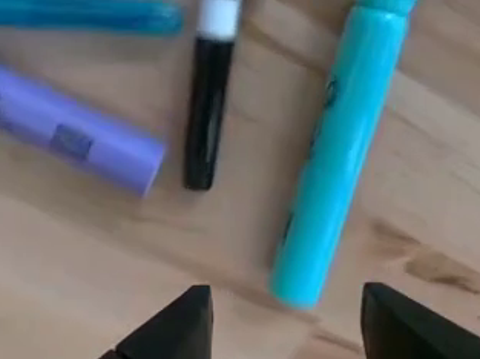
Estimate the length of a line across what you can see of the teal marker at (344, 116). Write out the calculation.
Actual size ≈ 1.5 cm
Edges: (326, 110), (375, 127)
Size in the image = √((375 − 326)² + (127 − 110)²) = 52 px
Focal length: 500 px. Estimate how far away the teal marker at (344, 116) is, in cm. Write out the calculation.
Depth = focal length × actual size / size in the image = 500 × 1.5 / 52 = 14.4 cm
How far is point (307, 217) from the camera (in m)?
0.158
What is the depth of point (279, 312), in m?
0.191
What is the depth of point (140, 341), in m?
0.077
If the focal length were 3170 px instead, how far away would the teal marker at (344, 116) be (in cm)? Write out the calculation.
Depth = focal length × actual size / size in the image = 3170 × 1.5 / 52 = 91.4 cm
